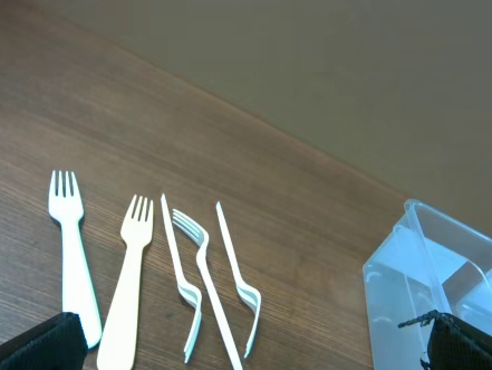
[request] How far sideways must you move the gripper to be aligned with the white plastic fork located at (189, 291) (centimetres)? Number only. Count right as positive.
[reply] -5.5
[request] What is the lateral distance, with direction, from the gripper tips to the utensil located at (249, 294) (centimetres)? Number only. Count right as positive.
[reply] -0.8
